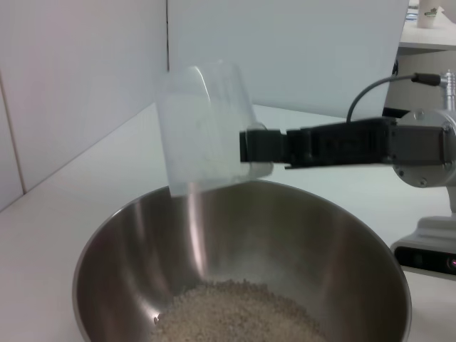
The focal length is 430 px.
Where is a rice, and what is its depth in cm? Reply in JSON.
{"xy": [229, 311], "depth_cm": 36.6}
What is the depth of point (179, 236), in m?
0.378
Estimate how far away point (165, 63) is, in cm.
81.7
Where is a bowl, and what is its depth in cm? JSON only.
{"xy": [276, 235], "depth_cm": 38.4}
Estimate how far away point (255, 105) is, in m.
0.803
